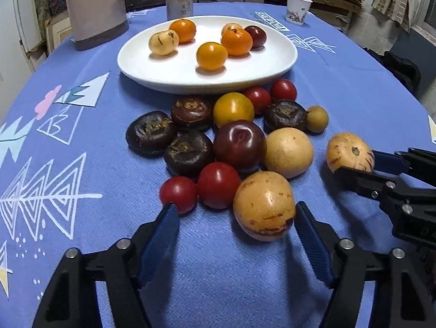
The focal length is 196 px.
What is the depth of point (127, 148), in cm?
16.6
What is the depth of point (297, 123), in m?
0.175
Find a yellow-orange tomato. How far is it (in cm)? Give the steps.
Pixel: (234, 109)
Edges: (213, 112), (252, 104)
Size in the image = √((252 − 213)² + (112 − 104)²) = 40 px
Real size ≈ 3.5 cm
Depth = focal length × real size ÷ size in the image = 196 × 3.5 ÷ 40 = 17.1 cm
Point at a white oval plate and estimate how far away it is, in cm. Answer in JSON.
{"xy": [159, 70], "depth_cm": 23.4}
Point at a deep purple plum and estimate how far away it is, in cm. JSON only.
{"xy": [240, 145], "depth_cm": 13.5}
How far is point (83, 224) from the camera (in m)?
0.117
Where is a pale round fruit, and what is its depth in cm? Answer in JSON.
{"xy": [289, 152], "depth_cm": 14.4}
